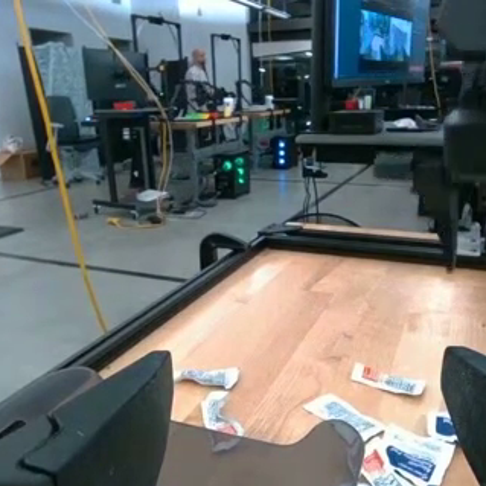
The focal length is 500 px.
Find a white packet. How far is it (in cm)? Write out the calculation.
Location: (326, 406)
Opposite edges: (315, 400), (379, 432)
Apparent size = √((379 − 315)² + (432 − 400)²) = 72 px
Real size ≈ 5.8 cm
Depth = focal length × real size ÷ apparent size = 500 × 5.8 ÷ 72 = 40.3 cm
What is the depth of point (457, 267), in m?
0.70
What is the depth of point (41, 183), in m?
5.79
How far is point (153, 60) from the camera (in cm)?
482.5
